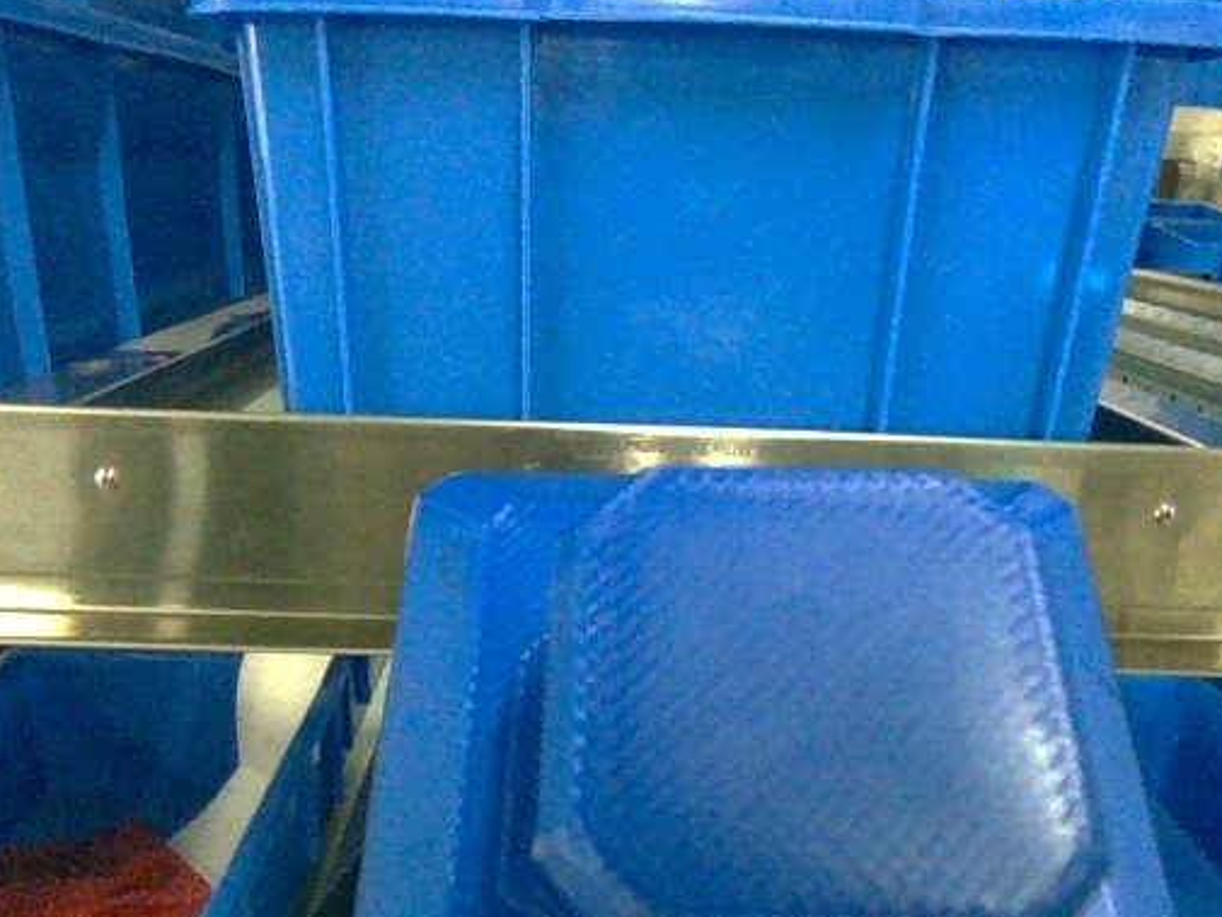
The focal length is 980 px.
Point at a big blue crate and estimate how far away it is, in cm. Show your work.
Position in the image: (584, 197)
Edges: (259, 185), (1140, 216)
Apparent span = sqrt((1140 - 259)^2 + (216 - 185)^2) = 882 px
Actual span ≈ 30.8 cm
Depth = focal length * actual span / apparent span = 980 * 30.8 / 882 = 34.2 cm
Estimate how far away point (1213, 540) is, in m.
0.374
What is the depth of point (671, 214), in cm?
33.6
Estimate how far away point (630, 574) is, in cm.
7.4
